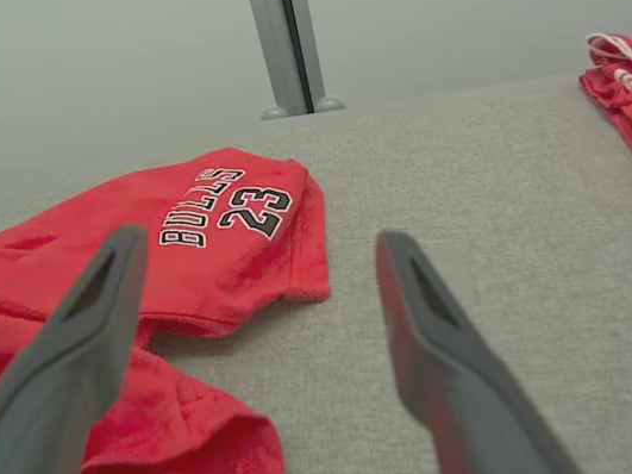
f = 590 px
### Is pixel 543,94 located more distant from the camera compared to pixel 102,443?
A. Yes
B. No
A

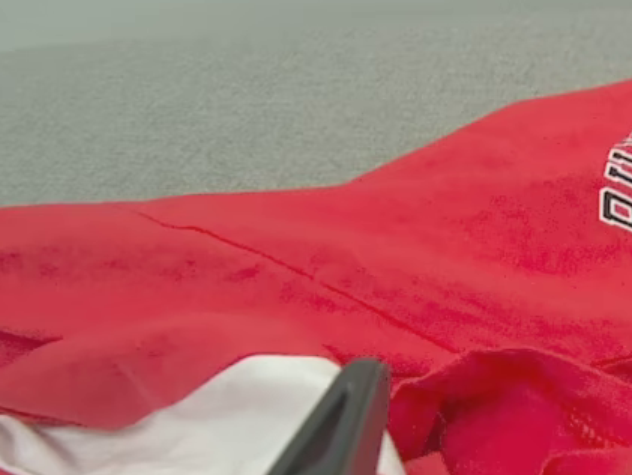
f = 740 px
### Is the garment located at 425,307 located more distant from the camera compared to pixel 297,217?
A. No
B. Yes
A

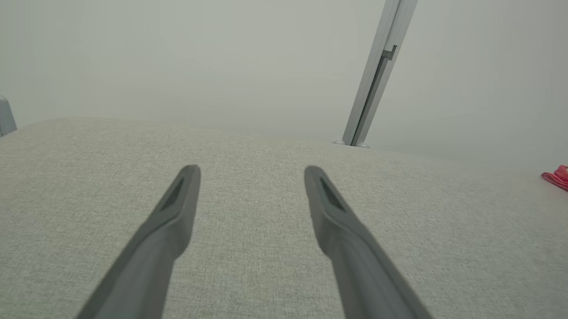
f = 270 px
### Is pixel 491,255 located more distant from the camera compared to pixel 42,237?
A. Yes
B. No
A

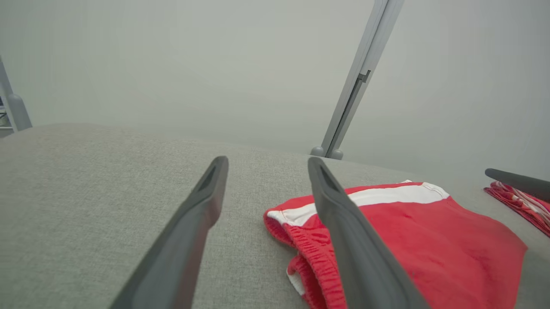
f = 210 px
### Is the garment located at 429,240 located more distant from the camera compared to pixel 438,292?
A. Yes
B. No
A

